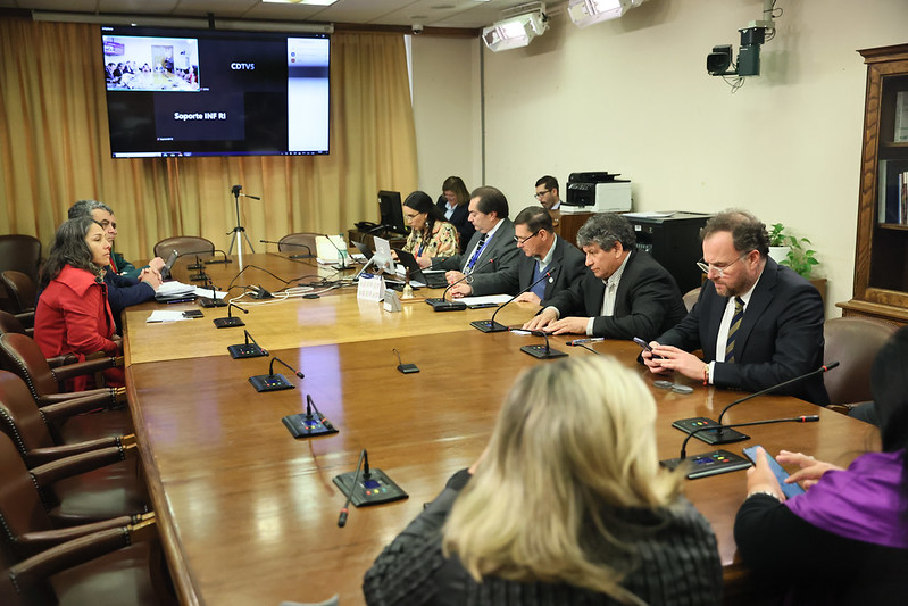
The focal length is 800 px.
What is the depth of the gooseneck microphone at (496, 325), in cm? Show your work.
Edge pixels: (474, 327), (551, 268)
True size parallel to the image plane ≈ 44.1 cm
Size in the image = √((551 − 474)² + (327 − 268)²) = 97 px
Distance = focal length × true size / size in the image = 800 × 44.1 / 97 = 363.7 cm
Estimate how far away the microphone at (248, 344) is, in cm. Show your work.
Edge pixels: (243, 330), (268, 355)
True size parallel to the image plane ≈ 14.2 cm
Size in the image = √((268 − 243)² + (355 − 330)²) = 35 px
Distance = focal length × true size / size in the image = 800 × 14.2 / 35 = 324.6 cm
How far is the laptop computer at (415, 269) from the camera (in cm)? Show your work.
Edge pixels: (396, 254), (447, 285)
True size parallel to the image plane ≈ 36.7 cm
Size in the image = √((447 − 396)² + (285 − 254)²) = 60 px
Distance = focal length × true size / size in the image = 800 × 36.7 / 60 = 489.3 cm
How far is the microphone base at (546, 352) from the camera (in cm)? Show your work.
Edge pixels: (522, 352), (563, 352)
True size parallel to the image plane ≈ 16.1 cm
Size in the image = 563 − 522 = 41 px
Distance = focal length × true size / size in the image = 800 × 16.1 / 41 = 314.1 cm
